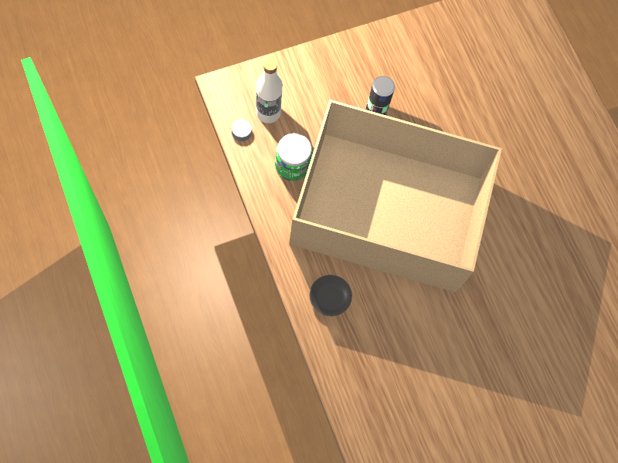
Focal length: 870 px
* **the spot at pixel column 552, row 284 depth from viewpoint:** 2.01 m
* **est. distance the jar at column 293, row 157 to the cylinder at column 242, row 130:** 0.17 m
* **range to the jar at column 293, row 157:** 1.97 m
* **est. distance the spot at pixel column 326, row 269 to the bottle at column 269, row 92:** 0.42 m
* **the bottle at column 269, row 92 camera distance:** 1.96 m
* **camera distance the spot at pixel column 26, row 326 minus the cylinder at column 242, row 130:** 0.66 m
